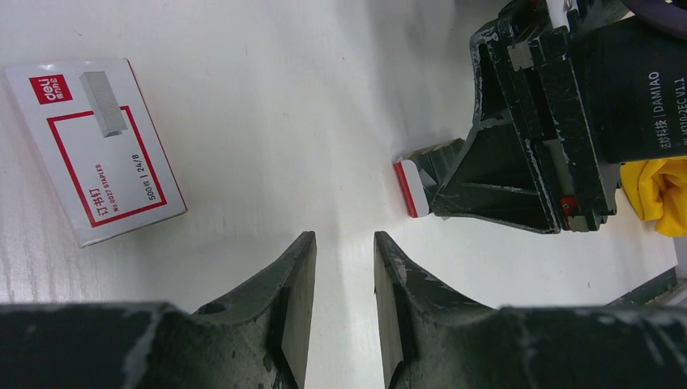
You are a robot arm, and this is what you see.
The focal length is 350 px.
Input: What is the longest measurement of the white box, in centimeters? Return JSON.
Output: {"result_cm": 6.7}
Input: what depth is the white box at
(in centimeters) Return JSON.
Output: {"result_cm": 13.1}
